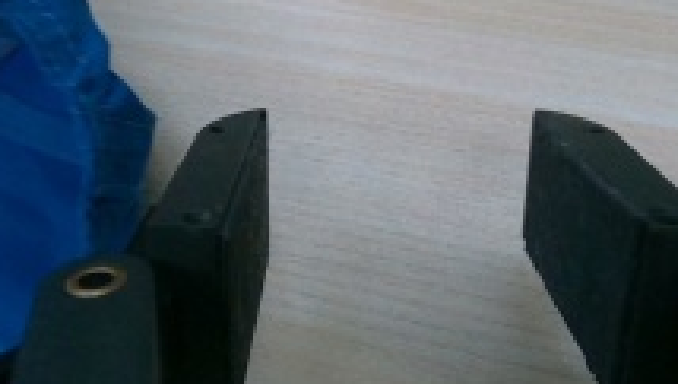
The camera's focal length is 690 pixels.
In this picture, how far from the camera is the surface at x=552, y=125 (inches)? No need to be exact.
4 inches
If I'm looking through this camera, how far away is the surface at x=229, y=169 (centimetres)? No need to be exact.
8 centimetres
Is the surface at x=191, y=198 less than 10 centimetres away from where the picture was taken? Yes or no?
yes
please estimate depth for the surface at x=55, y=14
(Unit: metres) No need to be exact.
0.10 metres
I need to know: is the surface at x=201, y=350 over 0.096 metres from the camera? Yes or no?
no
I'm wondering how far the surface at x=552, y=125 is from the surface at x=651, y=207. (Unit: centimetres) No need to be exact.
2 centimetres
